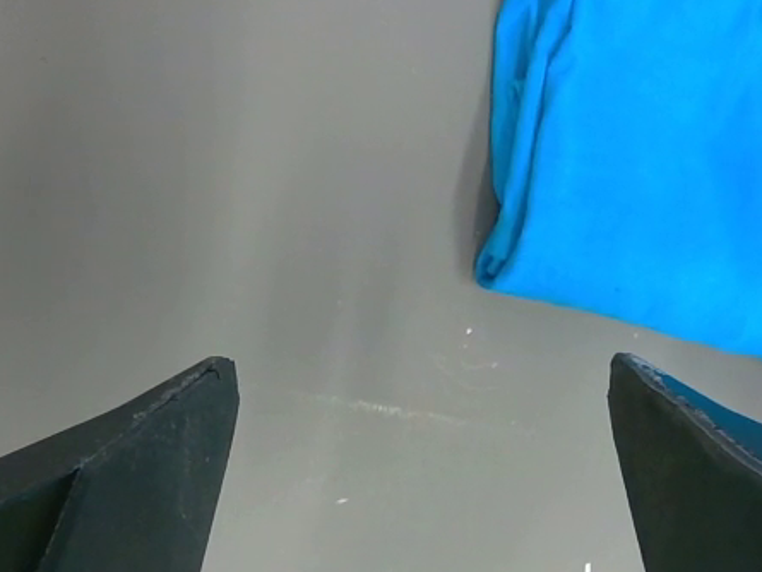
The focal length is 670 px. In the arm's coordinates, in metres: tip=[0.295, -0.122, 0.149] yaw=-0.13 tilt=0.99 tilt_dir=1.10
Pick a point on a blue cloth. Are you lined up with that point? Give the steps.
Blue cloth: pixel (687, 136)
Going straight down, the gripper lands at: (273, 345)
Offset right in the picture ~ 0.202 m
Offset up in the picture ~ 0.101 m
Picture right, in the arm's axes = (cos(yaw), sin(yaw)) = (cos(-0.13), sin(-0.13)) = (0.992, -0.130)
Picture up, in the arm's axes = (-sin(yaw), cos(yaw)) = (0.130, 0.992)
Move = offset right * picture right + offset up * picture up = 0.202 * (0.992, -0.130) + 0.101 * (0.130, 0.992) = (0.214, 0.074) m
Target = tip + move = (0.295, -0.122) + (0.214, 0.074) = (0.509, -0.048) m
Distance to move = sqrt(0.214**2 + 0.074**2) = 0.226 m
Lined up (within 0.02 m)? 0.226 >= 0.02, so no
